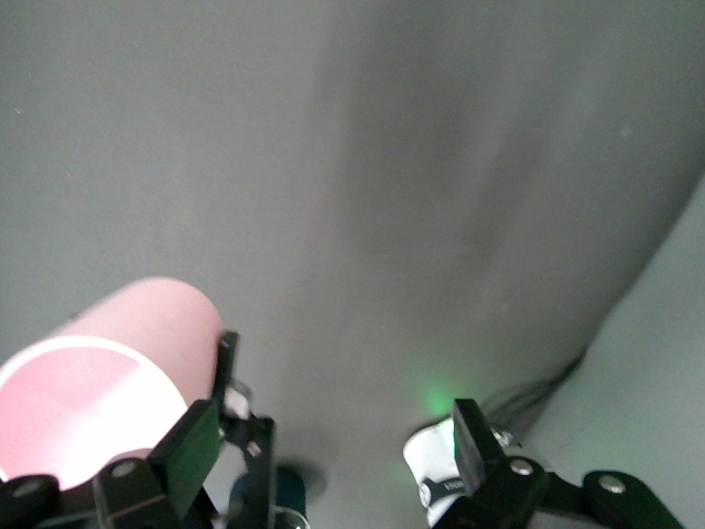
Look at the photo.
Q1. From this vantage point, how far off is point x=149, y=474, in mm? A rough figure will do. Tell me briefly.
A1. It's roughly 109 millimetres from the lens.

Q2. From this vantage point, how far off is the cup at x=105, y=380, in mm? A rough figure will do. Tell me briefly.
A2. It's roughly 222 millimetres from the lens.

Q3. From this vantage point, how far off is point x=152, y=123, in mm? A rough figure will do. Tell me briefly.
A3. It's roughly 519 millimetres from the lens.

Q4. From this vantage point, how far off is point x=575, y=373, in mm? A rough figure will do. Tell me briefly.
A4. It's roughly 814 millimetres from the lens.

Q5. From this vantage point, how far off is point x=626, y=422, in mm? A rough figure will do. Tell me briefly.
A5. It's roughly 720 millimetres from the lens.

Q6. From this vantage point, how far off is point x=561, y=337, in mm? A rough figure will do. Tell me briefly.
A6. It's roughly 774 millimetres from the lens.

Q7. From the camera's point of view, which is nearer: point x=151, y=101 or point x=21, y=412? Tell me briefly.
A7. The closer one is point x=21, y=412.

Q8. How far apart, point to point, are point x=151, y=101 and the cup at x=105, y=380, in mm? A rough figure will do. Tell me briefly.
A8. I get 400 millimetres.

